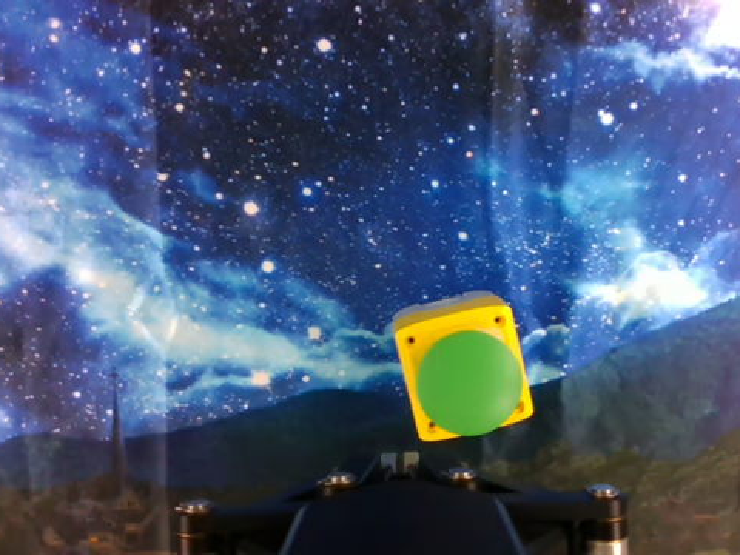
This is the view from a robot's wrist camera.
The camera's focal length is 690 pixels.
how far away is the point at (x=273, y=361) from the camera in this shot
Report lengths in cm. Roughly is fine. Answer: Around 45 cm.
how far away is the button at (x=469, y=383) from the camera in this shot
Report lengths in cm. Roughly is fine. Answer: Around 37 cm.
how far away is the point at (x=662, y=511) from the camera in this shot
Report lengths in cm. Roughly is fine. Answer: Around 47 cm.
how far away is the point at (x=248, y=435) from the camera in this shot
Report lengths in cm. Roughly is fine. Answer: Around 46 cm.
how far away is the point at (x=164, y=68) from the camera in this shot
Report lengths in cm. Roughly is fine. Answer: Around 43 cm.
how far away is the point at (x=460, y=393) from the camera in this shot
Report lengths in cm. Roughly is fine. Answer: Around 37 cm.
